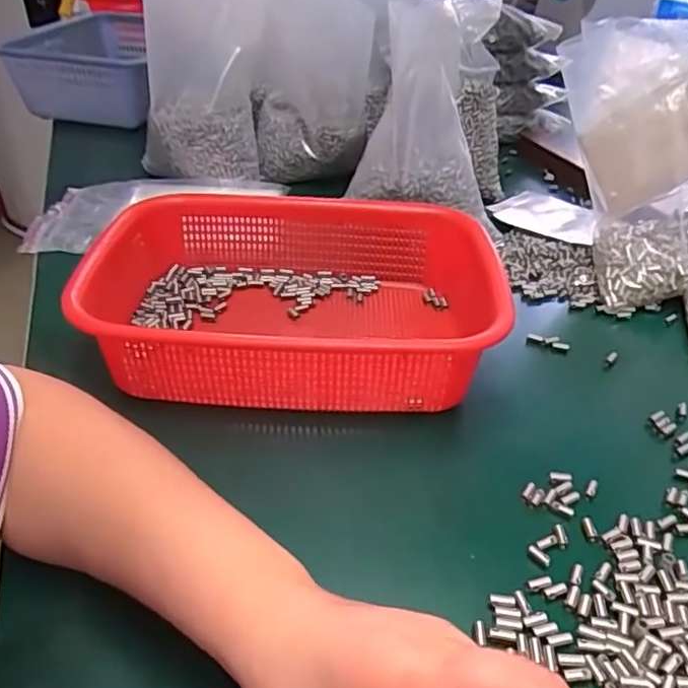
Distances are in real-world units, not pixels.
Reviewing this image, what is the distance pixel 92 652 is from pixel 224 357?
6.99 inches

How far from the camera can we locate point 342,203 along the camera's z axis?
21.67 inches

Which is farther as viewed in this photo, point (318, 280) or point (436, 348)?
point (318, 280)

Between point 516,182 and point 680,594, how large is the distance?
58.0 centimetres

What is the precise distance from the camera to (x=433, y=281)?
0.551 meters

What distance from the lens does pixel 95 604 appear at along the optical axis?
30.0 cm

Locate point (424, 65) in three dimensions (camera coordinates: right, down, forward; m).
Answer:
(0.065, -0.226, 0.518)

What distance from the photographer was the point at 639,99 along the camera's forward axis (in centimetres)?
51.1

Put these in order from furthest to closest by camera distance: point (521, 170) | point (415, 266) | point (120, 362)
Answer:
1. point (521, 170)
2. point (415, 266)
3. point (120, 362)

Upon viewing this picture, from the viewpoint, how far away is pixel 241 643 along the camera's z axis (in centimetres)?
21.5

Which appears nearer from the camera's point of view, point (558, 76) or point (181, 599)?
point (181, 599)

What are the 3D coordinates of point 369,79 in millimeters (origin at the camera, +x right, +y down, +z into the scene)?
(34, -351, 846)

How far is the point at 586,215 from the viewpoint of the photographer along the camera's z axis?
68.8 centimetres

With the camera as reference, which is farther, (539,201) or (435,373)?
(539,201)

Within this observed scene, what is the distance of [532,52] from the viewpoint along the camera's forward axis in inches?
32.73

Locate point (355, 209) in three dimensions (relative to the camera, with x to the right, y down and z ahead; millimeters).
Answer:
(10, -115, 541)

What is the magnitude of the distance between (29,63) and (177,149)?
315 mm

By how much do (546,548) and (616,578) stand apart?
0.036 meters

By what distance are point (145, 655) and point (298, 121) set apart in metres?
0.630

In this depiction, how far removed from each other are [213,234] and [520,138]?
0.512 metres

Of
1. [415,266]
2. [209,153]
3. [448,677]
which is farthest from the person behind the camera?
[209,153]

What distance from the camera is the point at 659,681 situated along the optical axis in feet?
0.912

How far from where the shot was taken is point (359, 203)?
0.542 meters
